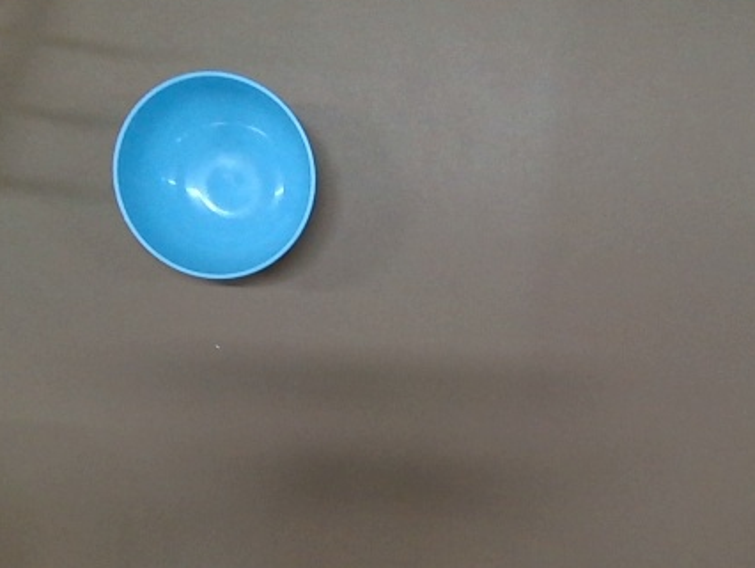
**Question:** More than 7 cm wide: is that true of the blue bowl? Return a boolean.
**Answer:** true

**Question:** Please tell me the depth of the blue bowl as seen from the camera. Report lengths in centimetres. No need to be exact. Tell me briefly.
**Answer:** It's about 49 cm away.

